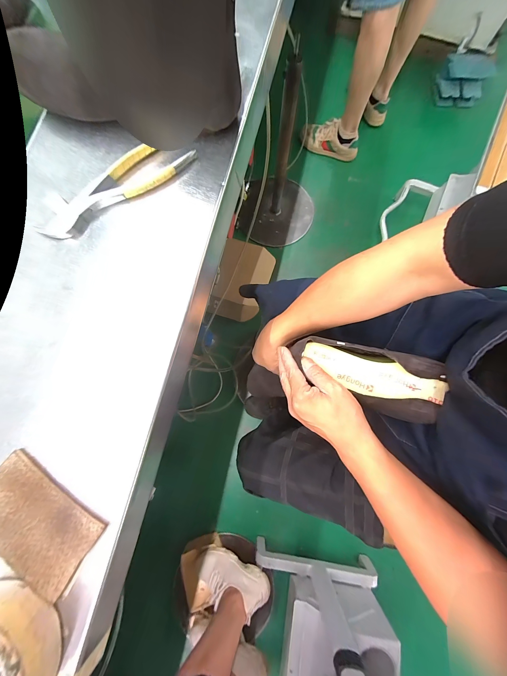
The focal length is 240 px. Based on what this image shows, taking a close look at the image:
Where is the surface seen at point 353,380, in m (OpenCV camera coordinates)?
(0.140, 0.059, 0.332)

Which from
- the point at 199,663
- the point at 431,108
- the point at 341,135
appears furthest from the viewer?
the point at 431,108

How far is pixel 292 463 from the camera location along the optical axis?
1.378ft

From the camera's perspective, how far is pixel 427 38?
1110 mm

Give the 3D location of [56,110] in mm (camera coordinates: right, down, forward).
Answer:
(-235, -272, 284)

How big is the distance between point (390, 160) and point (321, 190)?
17.50 inches

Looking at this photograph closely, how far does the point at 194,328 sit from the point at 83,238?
0.204m

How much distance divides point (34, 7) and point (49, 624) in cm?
85.2

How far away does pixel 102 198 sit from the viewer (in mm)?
267

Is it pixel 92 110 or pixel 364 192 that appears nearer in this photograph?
pixel 92 110

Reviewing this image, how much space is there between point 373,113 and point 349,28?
2.050 ft

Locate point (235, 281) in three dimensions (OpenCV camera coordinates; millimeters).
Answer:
(-71, -224, 936)

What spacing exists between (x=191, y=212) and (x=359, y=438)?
343 millimetres

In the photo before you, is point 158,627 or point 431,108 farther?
point 431,108

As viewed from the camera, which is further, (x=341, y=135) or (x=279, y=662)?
(x=341, y=135)

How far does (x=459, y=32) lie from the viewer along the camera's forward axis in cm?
108.5

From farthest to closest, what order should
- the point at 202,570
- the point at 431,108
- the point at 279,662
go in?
the point at 431,108 → the point at 279,662 → the point at 202,570

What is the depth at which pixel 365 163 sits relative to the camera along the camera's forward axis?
119.1 cm

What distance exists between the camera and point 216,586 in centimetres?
69.0

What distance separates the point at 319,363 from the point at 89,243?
1.054 ft

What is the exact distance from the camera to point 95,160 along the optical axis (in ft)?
0.946

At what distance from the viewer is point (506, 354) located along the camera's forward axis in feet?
0.762

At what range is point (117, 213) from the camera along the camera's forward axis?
0.276m
